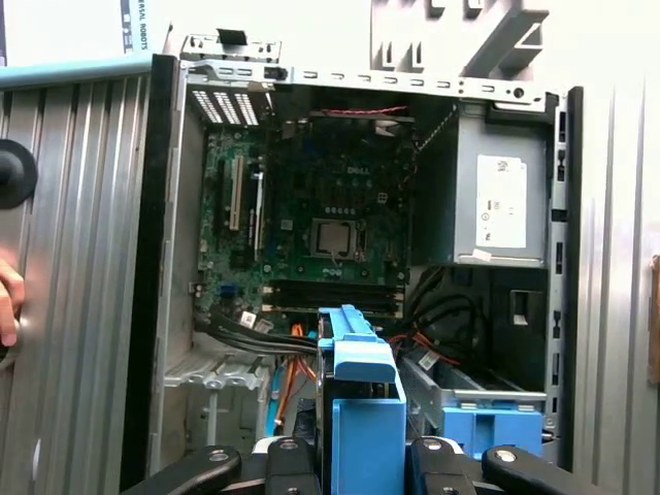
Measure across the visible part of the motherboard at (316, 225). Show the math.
Actual size ≈ 24.4 cm
Opposite edges: (202, 220), (409, 230)
Size in the image = √((409 − 202)² + (230 − 220)²) = 207 px
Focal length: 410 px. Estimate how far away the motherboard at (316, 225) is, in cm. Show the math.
Depth = focal length × actual size / size in the image = 410 × 24.4 / 207 = 48.3 cm
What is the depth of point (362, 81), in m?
0.331
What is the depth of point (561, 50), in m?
0.521
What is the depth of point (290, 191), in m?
0.481
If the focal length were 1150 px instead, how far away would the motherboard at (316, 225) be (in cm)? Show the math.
Depth = focal length × actual size / size in the image = 1150 × 24.4 / 207 = 135.6 cm
